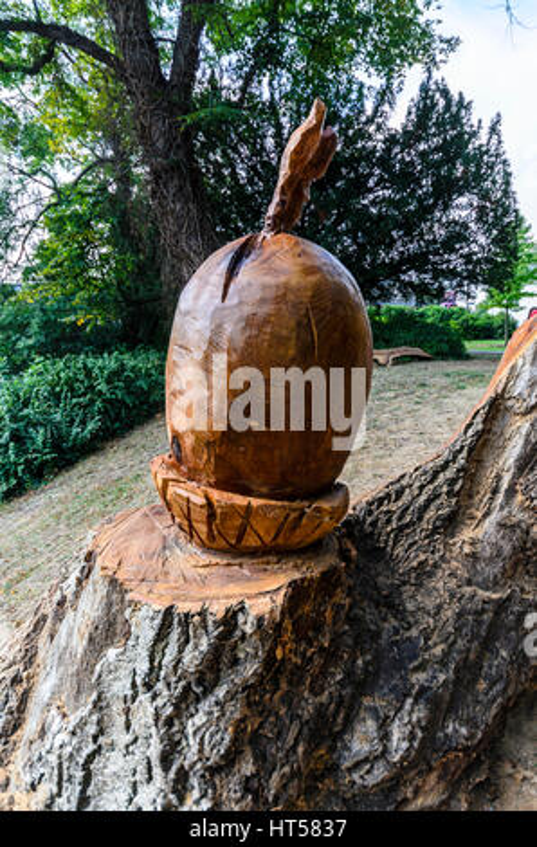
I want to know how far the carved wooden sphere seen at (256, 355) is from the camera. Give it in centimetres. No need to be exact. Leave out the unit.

97

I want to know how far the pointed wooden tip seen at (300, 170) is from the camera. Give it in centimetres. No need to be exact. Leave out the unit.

101

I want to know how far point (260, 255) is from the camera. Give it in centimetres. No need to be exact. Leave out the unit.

100

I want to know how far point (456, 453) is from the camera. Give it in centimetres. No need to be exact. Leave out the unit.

119

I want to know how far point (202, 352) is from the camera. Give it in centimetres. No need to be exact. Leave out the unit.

99

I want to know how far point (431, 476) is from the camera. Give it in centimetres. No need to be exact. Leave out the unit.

120

